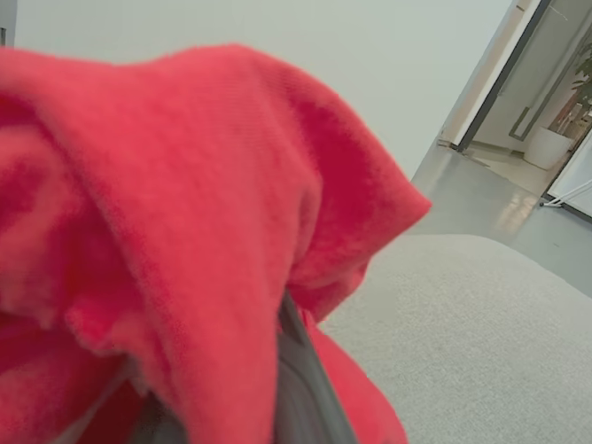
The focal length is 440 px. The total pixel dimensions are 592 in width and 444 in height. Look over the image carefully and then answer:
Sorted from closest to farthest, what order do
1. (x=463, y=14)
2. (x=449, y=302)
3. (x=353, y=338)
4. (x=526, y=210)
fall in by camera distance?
(x=353, y=338) → (x=449, y=302) → (x=463, y=14) → (x=526, y=210)

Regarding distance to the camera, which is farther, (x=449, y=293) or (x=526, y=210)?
(x=526, y=210)

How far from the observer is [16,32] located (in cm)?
49.8

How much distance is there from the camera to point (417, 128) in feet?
3.699

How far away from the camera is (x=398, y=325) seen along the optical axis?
497 millimetres

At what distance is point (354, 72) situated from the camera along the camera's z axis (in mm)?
891

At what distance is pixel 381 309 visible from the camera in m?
0.515

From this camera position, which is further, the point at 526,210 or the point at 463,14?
the point at 526,210

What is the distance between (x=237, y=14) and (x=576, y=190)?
3639 millimetres

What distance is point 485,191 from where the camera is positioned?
11.280 feet

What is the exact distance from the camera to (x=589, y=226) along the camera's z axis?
3524mm

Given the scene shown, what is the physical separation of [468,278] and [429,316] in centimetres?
18.6

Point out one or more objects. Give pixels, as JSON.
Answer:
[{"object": "shorts", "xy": [83, 216]}]

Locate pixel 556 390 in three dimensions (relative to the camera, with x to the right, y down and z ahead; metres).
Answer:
(0.288, 0.189, 0.522)

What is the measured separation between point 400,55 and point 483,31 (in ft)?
0.830

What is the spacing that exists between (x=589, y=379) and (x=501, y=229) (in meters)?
2.373

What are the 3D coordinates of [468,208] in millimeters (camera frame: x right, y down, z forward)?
(1067, -77, 2943)

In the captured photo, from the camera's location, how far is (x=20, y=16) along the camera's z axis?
0.493 metres
